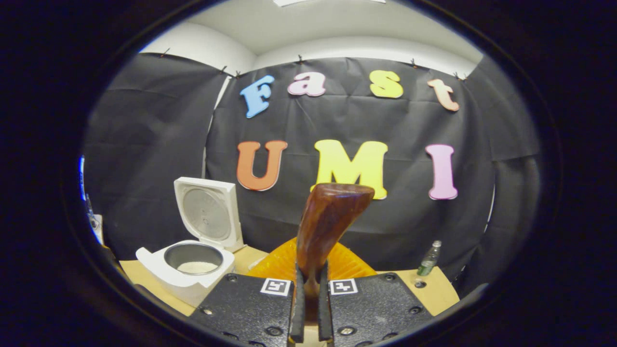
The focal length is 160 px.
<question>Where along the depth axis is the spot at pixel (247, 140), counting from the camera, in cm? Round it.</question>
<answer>81</answer>
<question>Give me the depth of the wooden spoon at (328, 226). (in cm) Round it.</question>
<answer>7</answer>
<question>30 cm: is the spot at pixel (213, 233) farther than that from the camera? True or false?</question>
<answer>True.</answer>
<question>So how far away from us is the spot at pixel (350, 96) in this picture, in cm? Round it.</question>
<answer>73</answer>
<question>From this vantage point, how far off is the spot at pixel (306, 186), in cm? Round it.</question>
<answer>73</answer>
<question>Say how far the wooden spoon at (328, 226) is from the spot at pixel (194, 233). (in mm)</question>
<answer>563</answer>
